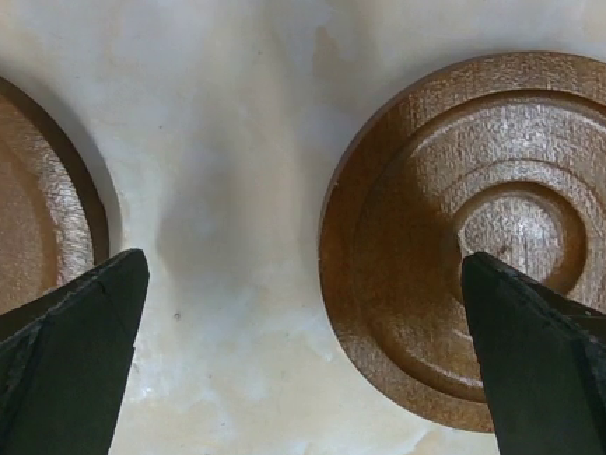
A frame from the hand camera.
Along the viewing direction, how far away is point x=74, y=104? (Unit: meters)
Estimated at 0.15m.

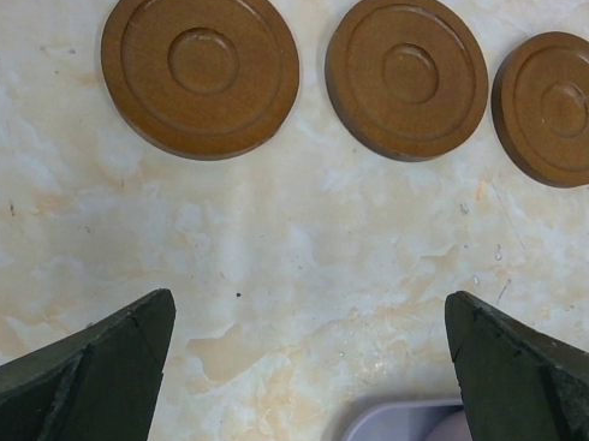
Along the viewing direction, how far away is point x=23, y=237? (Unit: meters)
Estimated at 0.25m.

